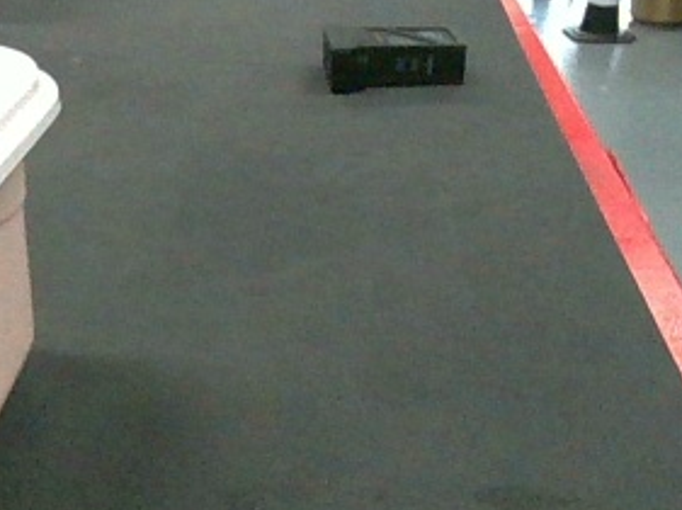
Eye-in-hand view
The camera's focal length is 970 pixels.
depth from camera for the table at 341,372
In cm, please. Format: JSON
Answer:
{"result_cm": 52.8}
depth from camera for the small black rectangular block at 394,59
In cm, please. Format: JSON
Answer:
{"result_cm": 95.9}
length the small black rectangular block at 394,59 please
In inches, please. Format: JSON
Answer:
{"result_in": 5.8}
